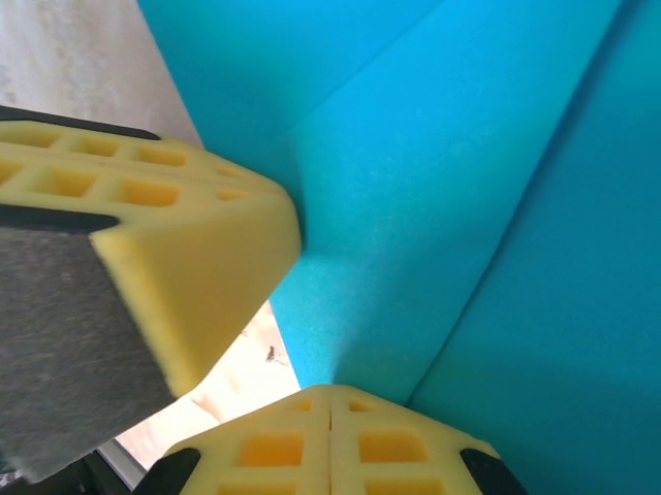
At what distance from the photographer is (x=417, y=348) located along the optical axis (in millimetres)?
77

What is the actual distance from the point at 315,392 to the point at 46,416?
0.047 m

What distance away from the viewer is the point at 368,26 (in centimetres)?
6.6

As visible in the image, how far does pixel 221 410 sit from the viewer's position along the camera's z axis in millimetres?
146

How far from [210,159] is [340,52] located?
3.9 centimetres

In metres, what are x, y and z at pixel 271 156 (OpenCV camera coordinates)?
(-0.013, -0.021, 0.089)

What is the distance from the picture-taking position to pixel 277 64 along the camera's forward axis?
0.081 m

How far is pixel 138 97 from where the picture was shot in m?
0.121

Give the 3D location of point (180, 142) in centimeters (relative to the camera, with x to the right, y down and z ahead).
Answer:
(-3.7, -2.7, 9.9)

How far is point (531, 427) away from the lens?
66 mm

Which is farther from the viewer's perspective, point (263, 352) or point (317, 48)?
point (263, 352)

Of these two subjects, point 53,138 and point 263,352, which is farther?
point 263,352

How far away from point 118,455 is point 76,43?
0.842 feet

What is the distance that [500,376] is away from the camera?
68 mm

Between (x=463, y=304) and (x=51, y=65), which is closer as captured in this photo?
(x=463, y=304)

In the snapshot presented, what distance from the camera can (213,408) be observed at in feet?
0.493

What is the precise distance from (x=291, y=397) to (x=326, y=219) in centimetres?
3.7

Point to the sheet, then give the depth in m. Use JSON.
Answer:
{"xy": [444, 186], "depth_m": 0.065}
